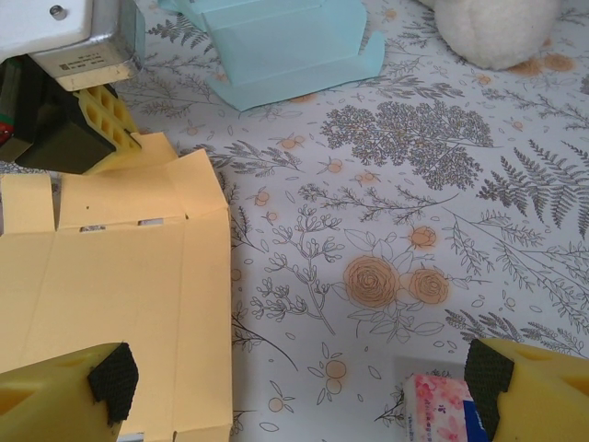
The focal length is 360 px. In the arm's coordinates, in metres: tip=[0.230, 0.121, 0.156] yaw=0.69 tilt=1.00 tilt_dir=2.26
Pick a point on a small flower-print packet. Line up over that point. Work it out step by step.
Small flower-print packet: pixel (442, 405)
Spot straight below the gripper: (302, 406)
Gap right in the image: about 0.076 m
Gap up in the image: about -0.003 m
Image right, in the arm's axes = (cos(yaw), sin(yaw)) = (cos(0.69), sin(0.69)) = (0.771, 0.637)
Image up, in the arm's axes = (-sin(yaw), cos(yaw)) = (-0.637, 0.771)
Move = gap right * image right + gap up * image up = 0.076 * (0.771, 0.637) + (-0.003) * (-0.637, 0.771) = (0.061, 0.046) m
Goal = tip + move = (0.230, 0.121) + (0.061, 0.046) = (0.291, 0.167) m
Distance to move = sqrt(0.061^2 + 0.046^2) = 0.076 m
Lined up already (within 0.02 m)? 0.076 >= 0.02, so no
